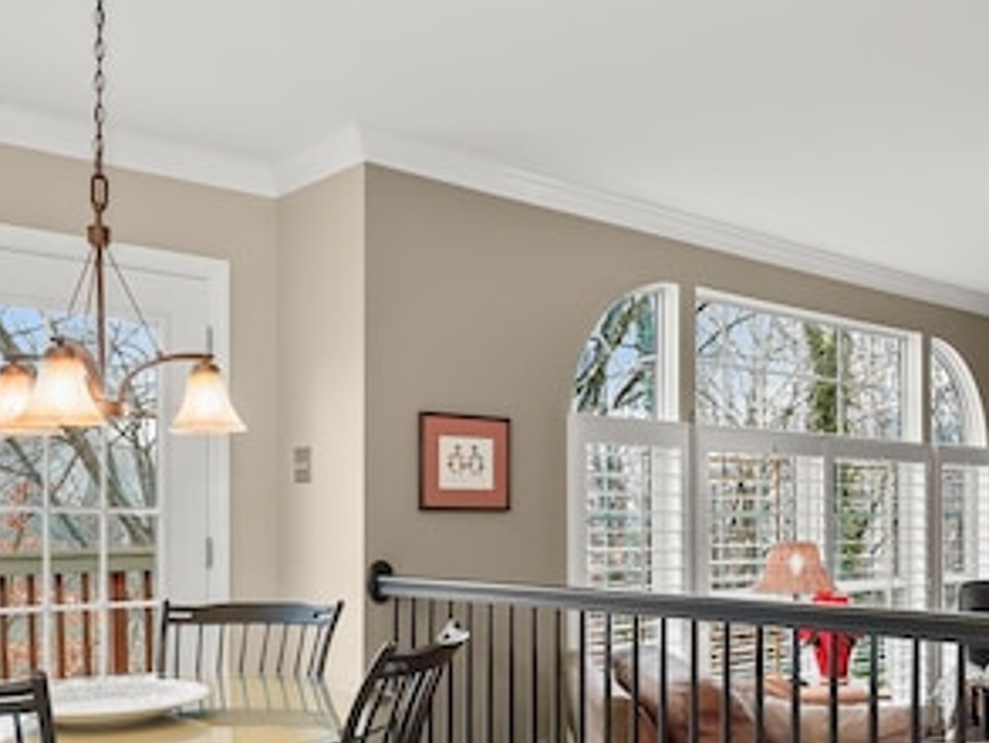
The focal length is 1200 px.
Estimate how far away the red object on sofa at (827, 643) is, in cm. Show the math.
Endpoints: (840, 592), (824, 683)
Physical span ≈ 36.8 cm
Span in pixels = √((840 - 824)² + (683 - 592)²) = 92 px
Distance = focal length · physical span / span in pixels = 1200 · 36.8 / 92 = 480.0 cm
